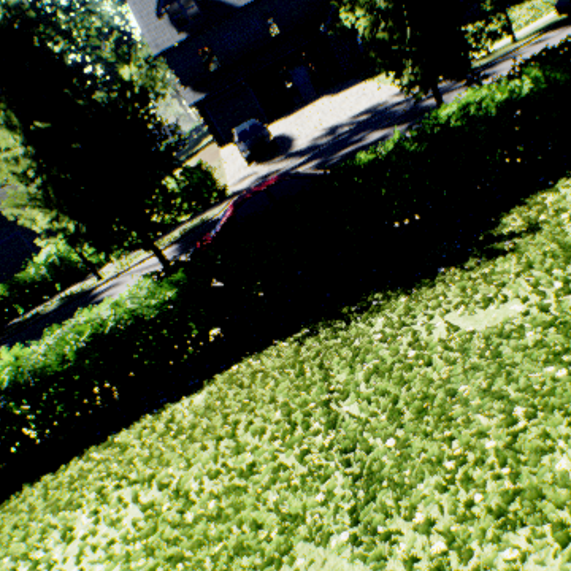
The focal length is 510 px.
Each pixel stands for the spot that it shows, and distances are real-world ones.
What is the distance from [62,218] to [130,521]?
6985mm

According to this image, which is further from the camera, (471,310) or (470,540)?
(471,310)

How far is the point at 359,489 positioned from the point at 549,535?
1629mm

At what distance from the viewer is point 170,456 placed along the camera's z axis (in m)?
6.65

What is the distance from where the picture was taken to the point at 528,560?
2.51 metres

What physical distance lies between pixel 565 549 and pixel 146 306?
24.7 feet

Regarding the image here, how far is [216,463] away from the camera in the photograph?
568 centimetres

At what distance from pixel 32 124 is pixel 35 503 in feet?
21.0

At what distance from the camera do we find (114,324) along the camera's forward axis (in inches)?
352

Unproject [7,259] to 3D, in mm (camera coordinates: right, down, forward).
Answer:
(-17016, -1435, 34759)

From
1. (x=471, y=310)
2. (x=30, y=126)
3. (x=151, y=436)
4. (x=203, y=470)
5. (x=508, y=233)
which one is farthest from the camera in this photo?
(x=30, y=126)

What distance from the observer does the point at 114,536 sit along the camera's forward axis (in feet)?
18.1

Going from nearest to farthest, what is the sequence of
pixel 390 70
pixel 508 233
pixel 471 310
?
pixel 471 310, pixel 508 233, pixel 390 70

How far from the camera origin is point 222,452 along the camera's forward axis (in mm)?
5789

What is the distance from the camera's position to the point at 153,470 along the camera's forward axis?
662 centimetres

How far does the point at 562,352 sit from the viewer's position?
4002 mm

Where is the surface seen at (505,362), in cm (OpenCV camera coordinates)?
(198, 70, 430)

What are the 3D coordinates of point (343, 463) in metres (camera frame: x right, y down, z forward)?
(0.52, 1.57, 4.30)

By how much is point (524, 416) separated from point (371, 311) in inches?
148

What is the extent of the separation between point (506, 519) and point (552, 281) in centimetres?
306

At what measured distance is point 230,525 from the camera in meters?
4.50

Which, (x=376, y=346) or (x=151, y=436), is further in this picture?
(x=151, y=436)

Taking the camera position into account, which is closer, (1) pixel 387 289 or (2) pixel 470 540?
(2) pixel 470 540
